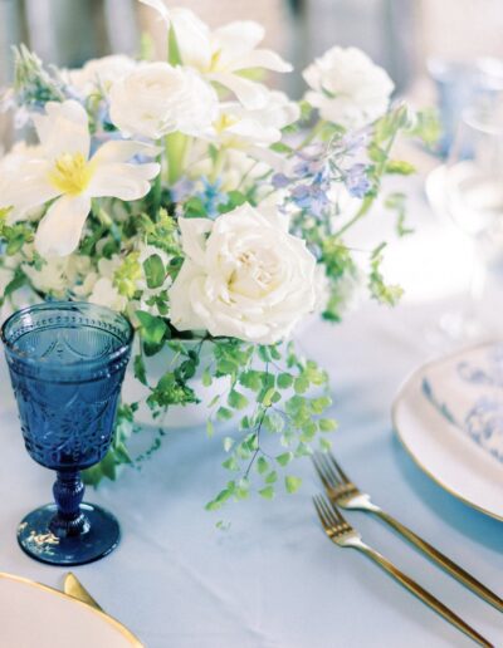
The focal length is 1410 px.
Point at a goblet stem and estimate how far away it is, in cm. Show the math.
Position in the image: (68, 505)
Endpoints: (68, 472), (69, 536)
Size in pixels = √((69 - 68)² + (536 - 472)²) = 64 px
Real size ≈ 4.4 cm
Depth = focal length × real size / size in pixels = 1410 × 4.4 / 64 = 96.9 cm
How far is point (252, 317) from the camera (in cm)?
90.7
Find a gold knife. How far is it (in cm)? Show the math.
Position in the image: (78, 590)
Endpoints: (64, 577), (102, 610)
Size in pixels = √((102 - 64)² + (610 - 577)²) = 50 px
Real size ≈ 3.3 cm
Depth = focal length × real size / size in pixels = 1410 × 3.3 / 50 = 93.1 cm
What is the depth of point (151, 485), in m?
1.032
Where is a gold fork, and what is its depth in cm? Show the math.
Position in the image: (411, 585)
Endpoints: (313, 500), (493, 647)
Size in pixels = √((493 - 313)² + (647 - 500)²) = 232 px
Real size ≈ 16.3 cm
Depth = focal length × real size / size in pixels = 1410 × 16.3 / 232 = 99.1 cm
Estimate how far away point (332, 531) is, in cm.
98.9
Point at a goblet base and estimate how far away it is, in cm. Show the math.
Position in the image: (71, 544)
Endpoints: (18, 538), (120, 535)
Size in pixels = √((120 - 18)² + (538 - 535)²) = 102 px
Real size ≈ 7.0 cm
Depth = focal length × real size / size in pixels = 1410 × 7.0 / 102 = 96.8 cm
